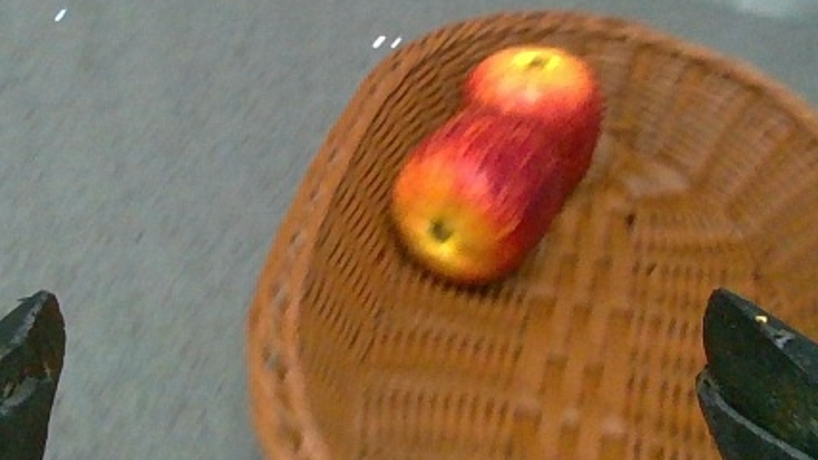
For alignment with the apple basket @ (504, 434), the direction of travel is right.
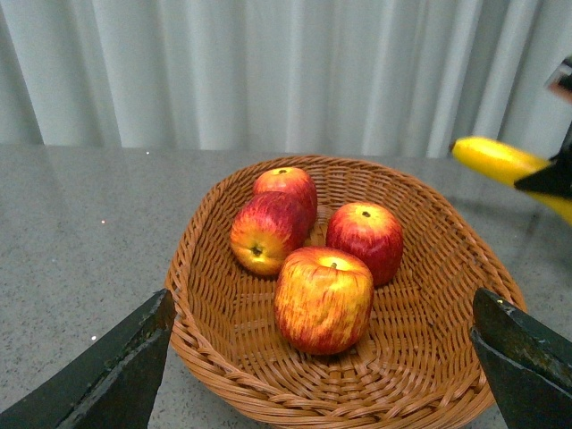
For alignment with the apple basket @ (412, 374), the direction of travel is right.
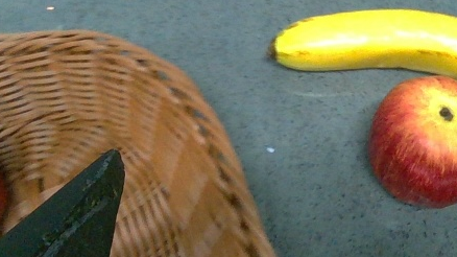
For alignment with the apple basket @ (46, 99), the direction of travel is left.
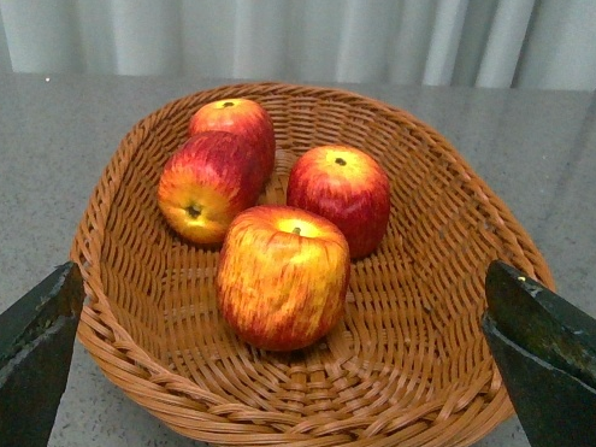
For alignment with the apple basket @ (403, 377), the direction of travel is right.
